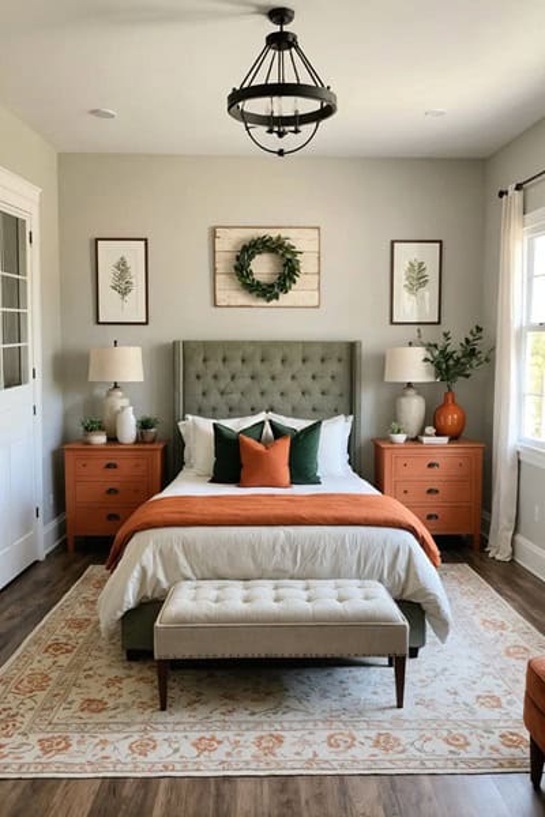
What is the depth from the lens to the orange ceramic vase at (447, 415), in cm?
558.6
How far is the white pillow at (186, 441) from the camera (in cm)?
545.3
